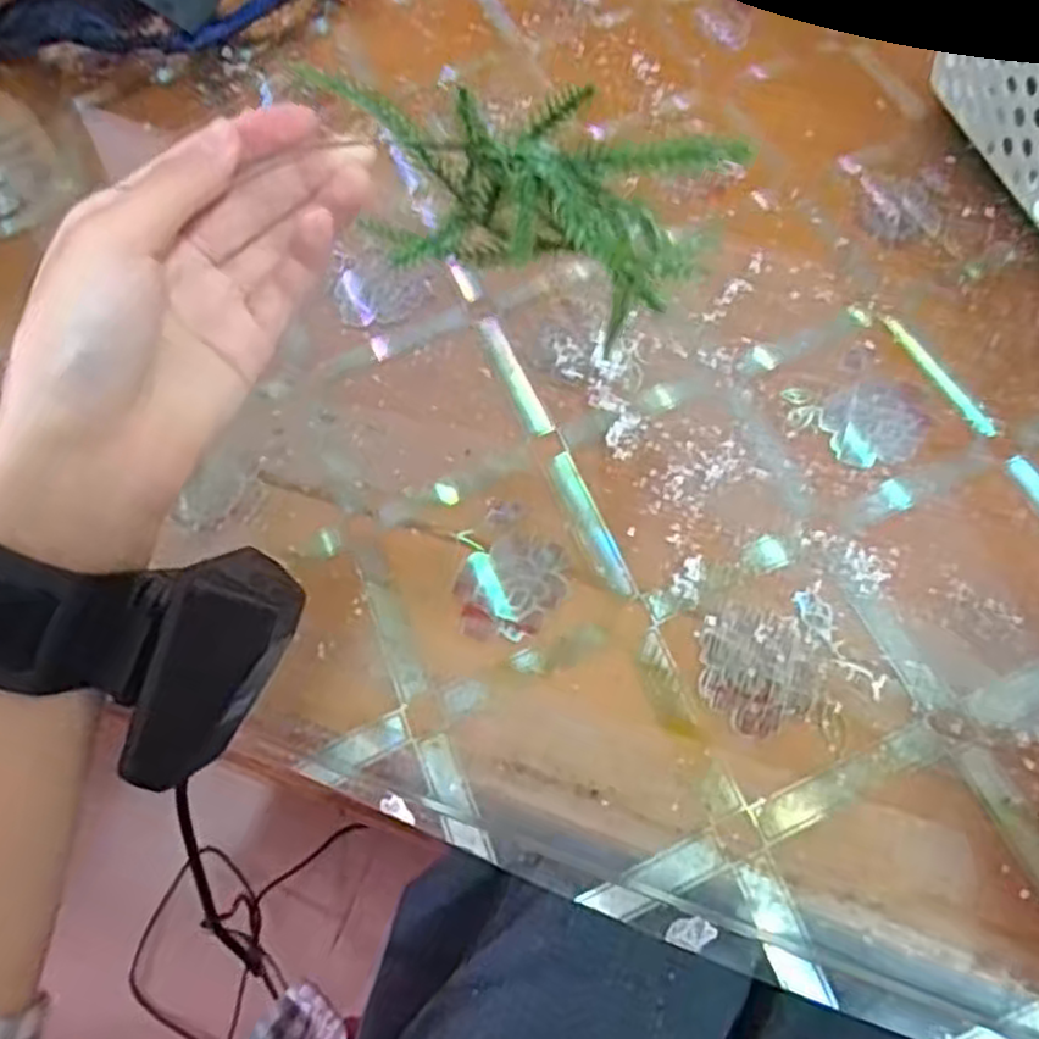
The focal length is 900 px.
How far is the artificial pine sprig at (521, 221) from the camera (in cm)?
27.8
